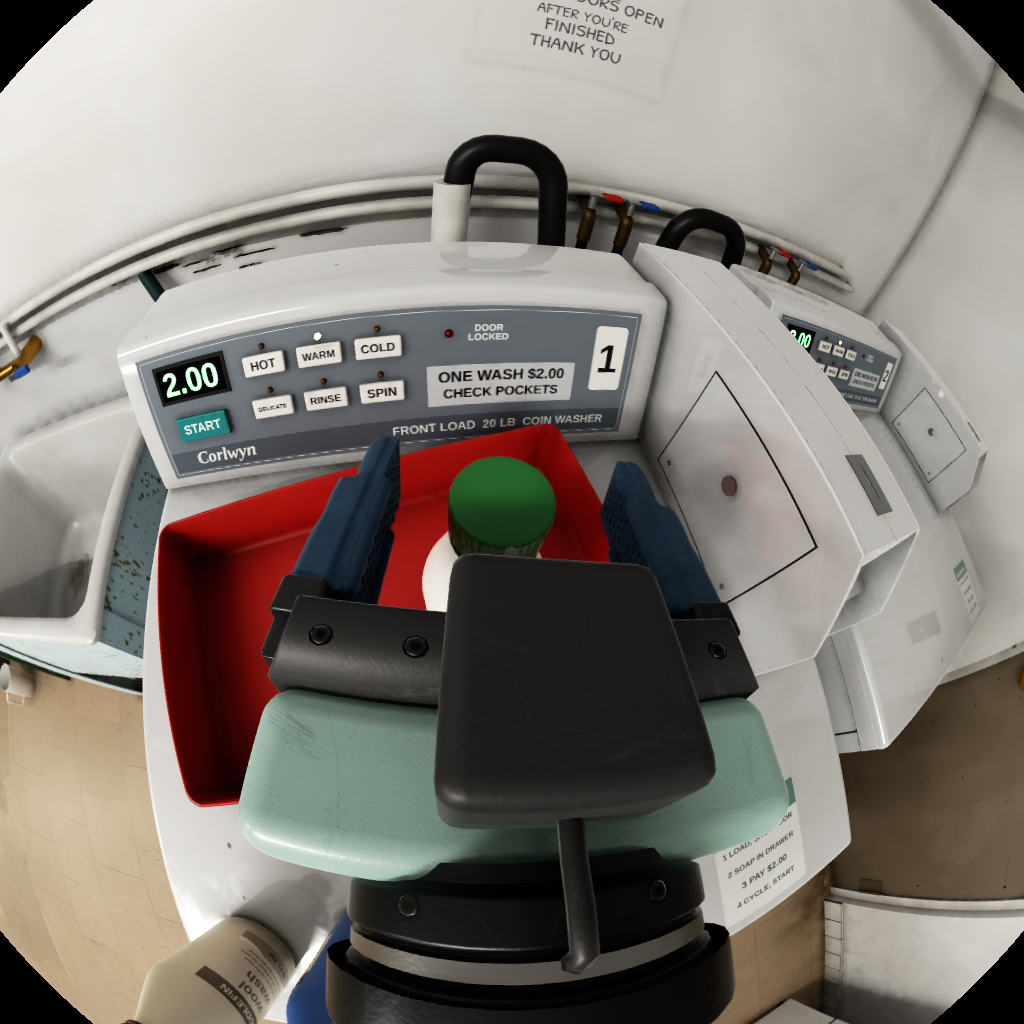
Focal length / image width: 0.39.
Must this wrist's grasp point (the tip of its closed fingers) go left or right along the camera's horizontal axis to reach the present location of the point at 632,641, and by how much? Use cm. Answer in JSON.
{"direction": "right", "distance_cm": 1.7}

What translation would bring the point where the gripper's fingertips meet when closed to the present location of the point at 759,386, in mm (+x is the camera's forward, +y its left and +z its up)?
(101, -195, 84)

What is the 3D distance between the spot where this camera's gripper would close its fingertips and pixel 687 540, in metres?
0.074

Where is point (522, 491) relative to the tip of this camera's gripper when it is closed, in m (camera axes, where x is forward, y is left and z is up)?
(-0.018, -0.006, -0.006)

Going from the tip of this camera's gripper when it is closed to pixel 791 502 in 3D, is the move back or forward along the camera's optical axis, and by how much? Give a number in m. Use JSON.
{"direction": "forward", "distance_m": 0.086}

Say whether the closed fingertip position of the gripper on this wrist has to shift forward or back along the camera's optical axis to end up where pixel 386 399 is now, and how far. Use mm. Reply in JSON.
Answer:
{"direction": "forward", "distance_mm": 177}

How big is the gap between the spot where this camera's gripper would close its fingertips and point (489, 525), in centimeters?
3.2

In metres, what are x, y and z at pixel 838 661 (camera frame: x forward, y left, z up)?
(0.389, -0.446, -0.204)

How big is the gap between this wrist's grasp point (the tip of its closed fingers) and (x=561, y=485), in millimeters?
212

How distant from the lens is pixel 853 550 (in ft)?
0.629

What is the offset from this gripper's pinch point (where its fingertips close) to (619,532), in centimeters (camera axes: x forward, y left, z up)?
(-1.3, -4.2, -2.1)

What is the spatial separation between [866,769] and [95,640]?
6.820ft

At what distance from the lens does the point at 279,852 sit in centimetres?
3.5

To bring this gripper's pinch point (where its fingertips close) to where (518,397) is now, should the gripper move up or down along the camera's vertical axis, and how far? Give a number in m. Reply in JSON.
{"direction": "up", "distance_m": 0.096}

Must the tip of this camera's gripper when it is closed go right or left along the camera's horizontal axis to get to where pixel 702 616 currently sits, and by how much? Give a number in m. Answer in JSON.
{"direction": "right", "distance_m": 0.051}

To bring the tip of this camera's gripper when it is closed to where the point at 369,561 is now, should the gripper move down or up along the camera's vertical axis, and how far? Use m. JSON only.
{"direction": "down", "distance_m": 0.028}

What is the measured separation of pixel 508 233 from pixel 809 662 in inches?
29.21

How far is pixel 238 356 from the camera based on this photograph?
0.888ft

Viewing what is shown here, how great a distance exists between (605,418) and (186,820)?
1.865 feet

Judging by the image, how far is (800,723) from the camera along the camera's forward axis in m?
0.297
